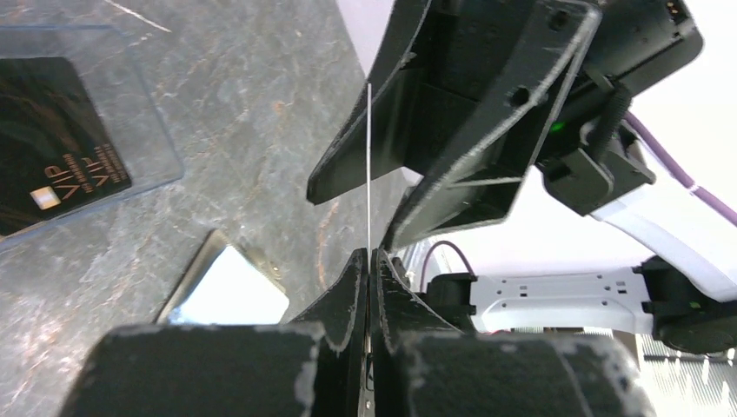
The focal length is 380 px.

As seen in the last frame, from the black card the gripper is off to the right.
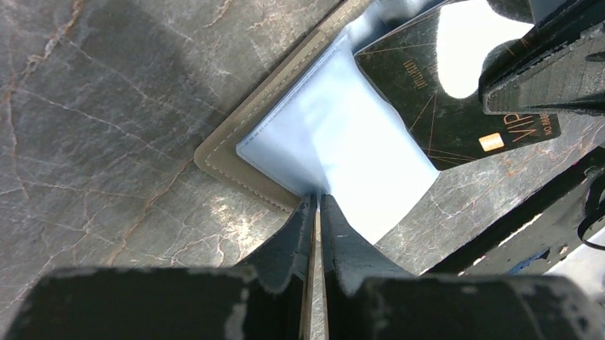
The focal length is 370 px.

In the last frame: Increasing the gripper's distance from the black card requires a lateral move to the left.
